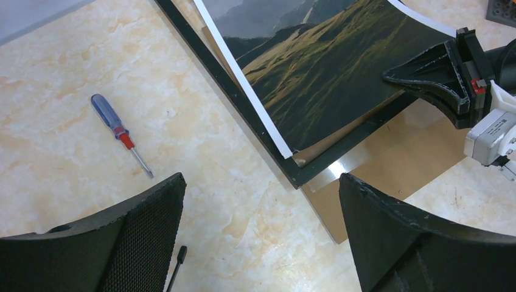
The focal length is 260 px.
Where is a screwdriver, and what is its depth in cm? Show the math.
Position in the image: (101, 104)
Opposite edges: (94, 94), (152, 177)
Apparent size = sqrt((152 - 94)**2 + (177 - 94)**2) = 101 px
True size ~ 15.8 cm
Depth = focal length * true size / apparent size = 260 * 15.8 / 101 = 40.7 cm
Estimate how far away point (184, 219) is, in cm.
37.6
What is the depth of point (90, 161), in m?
0.392
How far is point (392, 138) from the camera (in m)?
0.410
